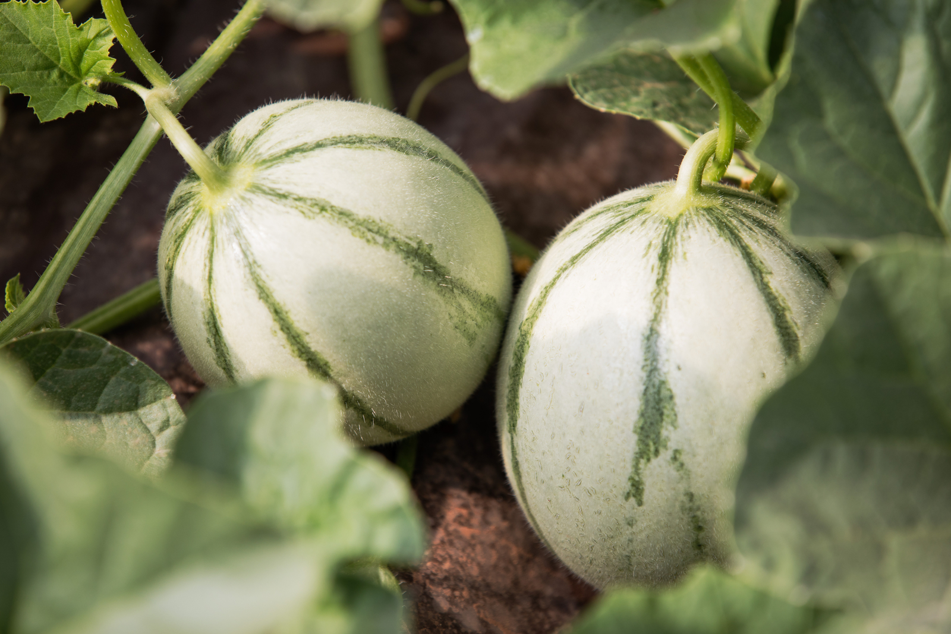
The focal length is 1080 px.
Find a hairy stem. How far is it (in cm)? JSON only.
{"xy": [725, 116], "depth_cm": 37.9}
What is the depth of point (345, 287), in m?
0.387
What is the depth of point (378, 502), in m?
0.284
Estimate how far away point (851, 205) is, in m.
0.334
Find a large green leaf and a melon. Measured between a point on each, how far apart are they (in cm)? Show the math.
Large green leaf: pixel (646, 91), depth ~ 44.0 cm
Melon: pixel (652, 372), depth ~ 36.2 cm
Offset across the image ~ 11.1 cm
Depth offset = 44.0 - 36.2 = 7.8 cm
Distance = sqrt(offset across the image**2 + depth offset**2) = sqrt(11.1**2 + 7.8**2) = 13.6 cm
